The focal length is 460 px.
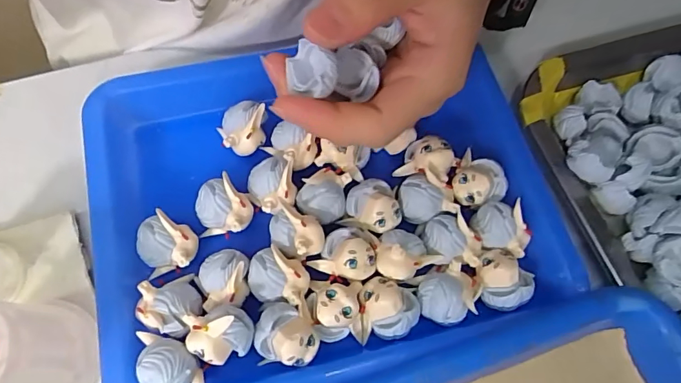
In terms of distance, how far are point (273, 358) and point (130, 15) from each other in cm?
22.9

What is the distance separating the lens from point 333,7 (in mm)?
168

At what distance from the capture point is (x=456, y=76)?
18.7cm

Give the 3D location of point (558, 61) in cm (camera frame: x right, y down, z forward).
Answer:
(12.4, -7.4, 27.6)

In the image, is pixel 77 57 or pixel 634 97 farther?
pixel 77 57

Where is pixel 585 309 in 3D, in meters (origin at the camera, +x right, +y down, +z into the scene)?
(0.108, 0.053, 0.211)

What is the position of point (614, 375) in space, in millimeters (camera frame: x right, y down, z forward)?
(127, 86, 220)

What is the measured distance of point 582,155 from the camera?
23.5cm

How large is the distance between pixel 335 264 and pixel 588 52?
0.657ft

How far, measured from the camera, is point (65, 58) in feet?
1.05

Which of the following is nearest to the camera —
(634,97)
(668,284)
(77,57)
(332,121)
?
(332,121)

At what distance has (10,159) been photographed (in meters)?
0.24

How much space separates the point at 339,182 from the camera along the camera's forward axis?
9.15 inches

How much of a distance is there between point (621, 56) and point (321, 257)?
21.9 centimetres

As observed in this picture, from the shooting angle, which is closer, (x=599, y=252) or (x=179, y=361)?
(x=179, y=361)

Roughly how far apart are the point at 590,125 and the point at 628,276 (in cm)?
8.4

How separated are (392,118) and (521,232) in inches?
3.84

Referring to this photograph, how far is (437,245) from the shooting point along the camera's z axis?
22.1 cm

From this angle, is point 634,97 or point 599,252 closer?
point 599,252

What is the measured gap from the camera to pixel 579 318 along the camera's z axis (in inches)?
8.22

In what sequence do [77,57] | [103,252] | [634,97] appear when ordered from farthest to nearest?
[77,57], [634,97], [103,252]

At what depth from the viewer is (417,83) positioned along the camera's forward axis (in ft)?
0.58

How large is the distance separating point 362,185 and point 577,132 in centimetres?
12.3
